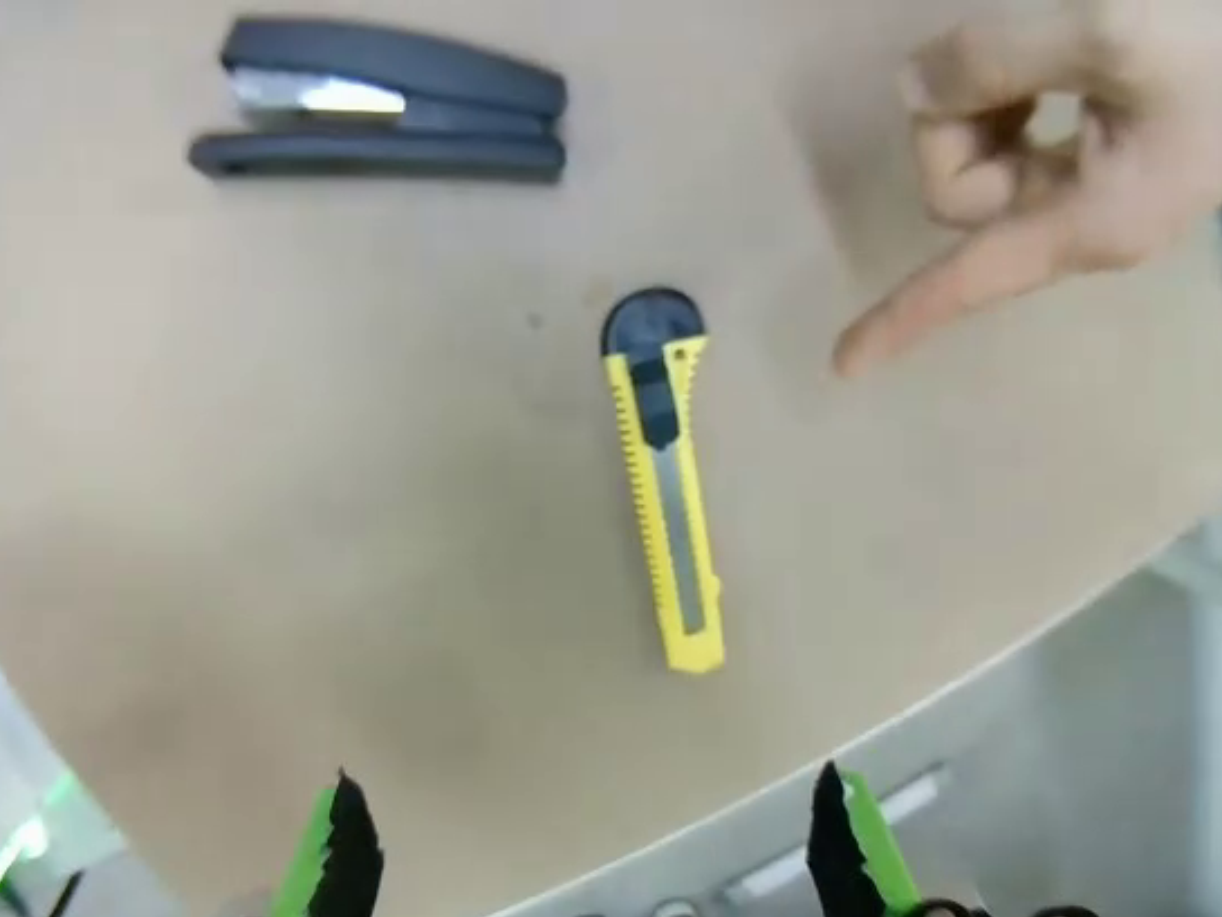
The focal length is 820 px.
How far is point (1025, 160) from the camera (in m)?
0.186
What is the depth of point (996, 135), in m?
0.186
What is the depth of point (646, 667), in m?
0.318
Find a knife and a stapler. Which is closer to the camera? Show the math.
Knife: at (667, 505), depth ≈ 29.5 cm
Stapler: at (386, 131), depth ≈ 22.1 cm
Comparison: 22.1 < 29.5
Closer: stapler
